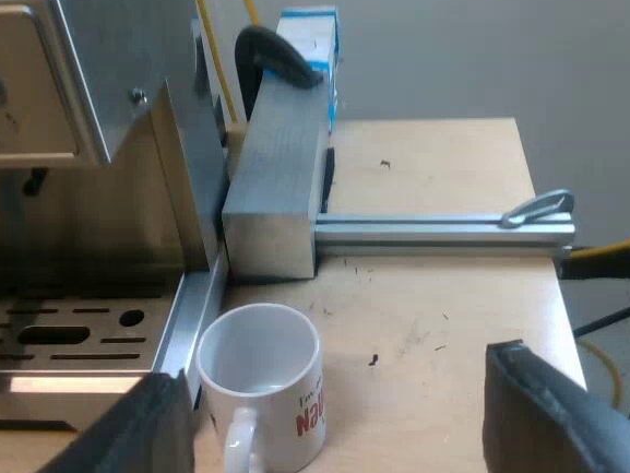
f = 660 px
nearer the camera, the white mug seen at column 261, row 379 or the rail seen at column 441, row 235:
white mug
the black clamp seen at column 272, row 51 depth estimate (meters):
0.76
depth to the spot at column 544, row 111 (meters):
1.40
estimated depth of the spot at column 158, row 193 (meters):
0.52
the spot at column 542, row 164-the spot at column 70, row 334 closer to camera:
spot at column 70, row 334
sensor-to-spot at column 394, row 287 distance (meters):
0.61
the spot at column 275, row 339 depth value (meters):
0.48
